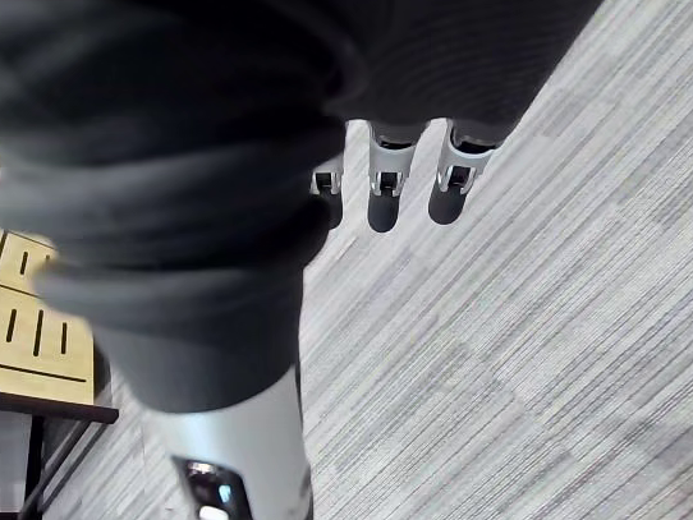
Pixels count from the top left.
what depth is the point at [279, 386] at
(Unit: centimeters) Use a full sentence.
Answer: The point at [279, 386] is at a depth of 7.5 centimeters.
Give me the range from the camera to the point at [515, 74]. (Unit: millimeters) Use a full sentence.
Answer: The camera sees the point at [515, 74] at a depth of 82 millimeters.
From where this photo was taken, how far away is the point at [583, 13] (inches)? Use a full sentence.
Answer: The depth of the point at [583, 13] is 3.0 inches.
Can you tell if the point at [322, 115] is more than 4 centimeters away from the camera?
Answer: yes
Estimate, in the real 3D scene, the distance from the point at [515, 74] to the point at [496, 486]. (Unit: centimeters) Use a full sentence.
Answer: The distance separating the point at [515, 74] and the point at [496, 486] is roughly 62.5 centimeters.
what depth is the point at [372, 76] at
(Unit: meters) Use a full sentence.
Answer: In this image, the depth of the point at [372, 76] is roughly 0.071 meters.
